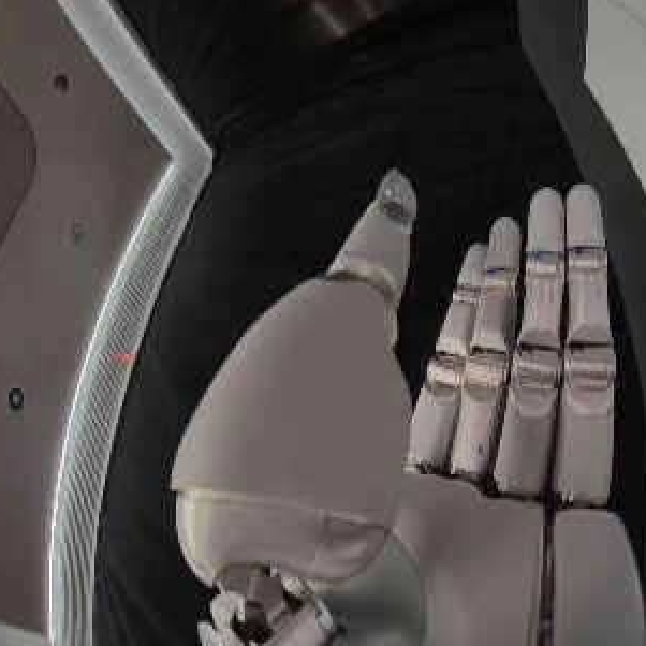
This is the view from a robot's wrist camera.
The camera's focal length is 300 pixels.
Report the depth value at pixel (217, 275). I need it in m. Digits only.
1.28

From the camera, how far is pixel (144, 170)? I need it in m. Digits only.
1.46

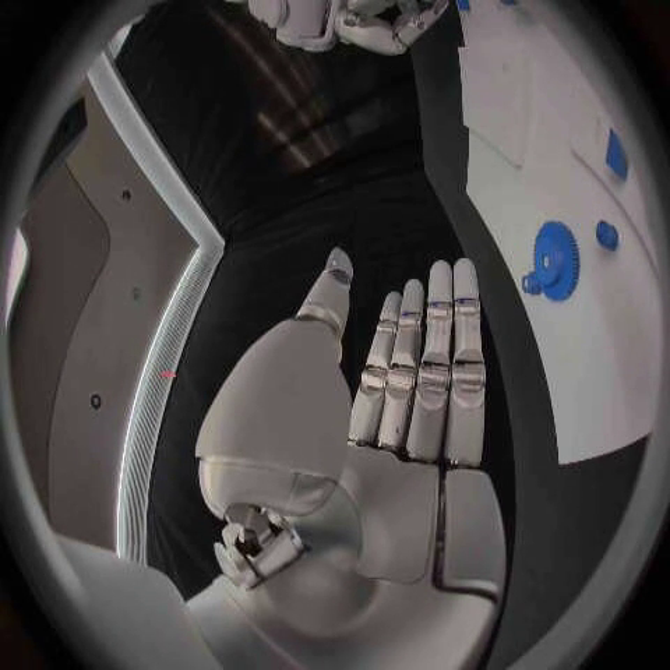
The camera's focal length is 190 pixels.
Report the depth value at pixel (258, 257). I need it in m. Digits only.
1.25

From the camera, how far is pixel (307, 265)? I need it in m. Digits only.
1.02

